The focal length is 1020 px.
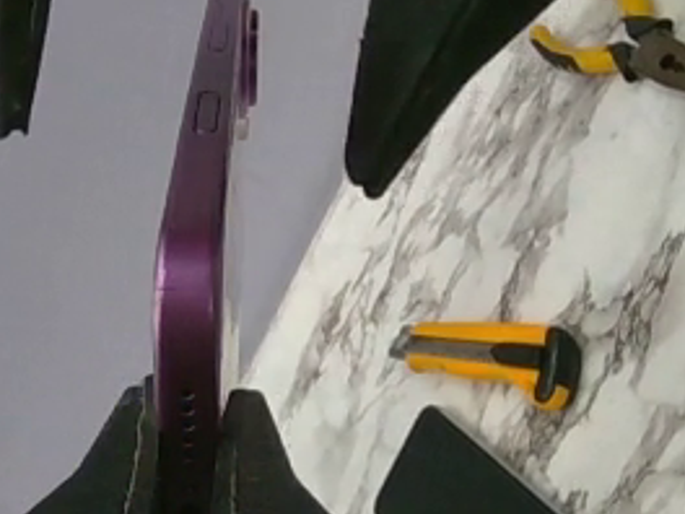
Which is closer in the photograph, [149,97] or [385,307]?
[385,307]

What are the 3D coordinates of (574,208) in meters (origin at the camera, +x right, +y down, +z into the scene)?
(0.115, -0.024, 0.524)

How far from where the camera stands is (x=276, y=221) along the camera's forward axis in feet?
2.494

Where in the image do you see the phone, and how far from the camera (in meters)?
(201, 167), 0.133 meters

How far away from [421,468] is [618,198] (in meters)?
0.167

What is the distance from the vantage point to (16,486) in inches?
29.07

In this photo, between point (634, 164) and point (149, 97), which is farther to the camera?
point (149, 97)

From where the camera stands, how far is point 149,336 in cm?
74.6

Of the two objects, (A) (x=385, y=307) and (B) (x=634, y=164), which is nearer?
(B) (x=634, y=164)

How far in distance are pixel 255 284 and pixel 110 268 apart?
0.111 m

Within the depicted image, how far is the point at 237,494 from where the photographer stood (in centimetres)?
10.0

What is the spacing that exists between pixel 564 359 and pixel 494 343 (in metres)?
0.044

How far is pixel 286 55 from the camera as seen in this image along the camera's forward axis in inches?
28.67

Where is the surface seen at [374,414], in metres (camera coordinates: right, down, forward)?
(0.018, 0.093, 0.602)

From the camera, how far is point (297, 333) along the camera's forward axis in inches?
28.61

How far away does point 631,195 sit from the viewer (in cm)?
49.3

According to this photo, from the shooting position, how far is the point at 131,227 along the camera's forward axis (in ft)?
2.357

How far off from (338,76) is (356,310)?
0.609 feet
